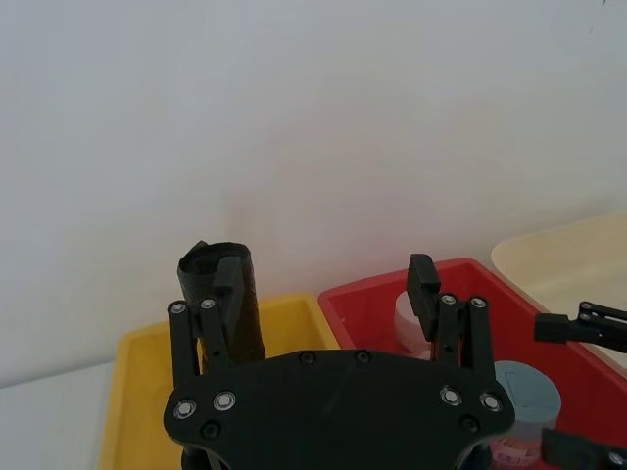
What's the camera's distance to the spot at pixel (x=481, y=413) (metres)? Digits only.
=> 0.102
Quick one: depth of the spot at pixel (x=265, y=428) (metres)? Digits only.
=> 0.099
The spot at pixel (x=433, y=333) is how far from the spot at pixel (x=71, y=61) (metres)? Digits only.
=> 0.327
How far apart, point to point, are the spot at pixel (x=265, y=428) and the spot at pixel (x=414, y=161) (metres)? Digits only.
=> 0.360
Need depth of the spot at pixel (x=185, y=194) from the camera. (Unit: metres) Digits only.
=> 0.363
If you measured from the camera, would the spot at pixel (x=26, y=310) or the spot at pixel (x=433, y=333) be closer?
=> spot at pixel (x=433, y=333)
